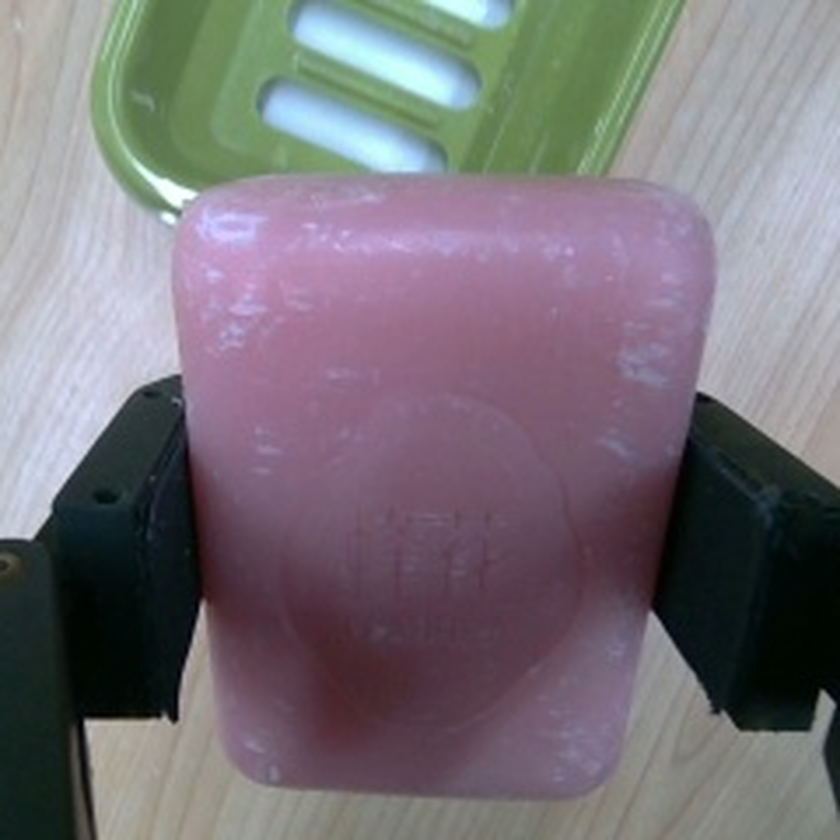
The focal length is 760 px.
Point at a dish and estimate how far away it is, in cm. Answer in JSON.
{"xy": [369, 82], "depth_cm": 15.8}
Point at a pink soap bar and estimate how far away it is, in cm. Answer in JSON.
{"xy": [439, 488], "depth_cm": 7.5}
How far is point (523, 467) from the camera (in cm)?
7.4
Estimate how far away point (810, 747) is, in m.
0.199
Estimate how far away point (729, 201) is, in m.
0.173
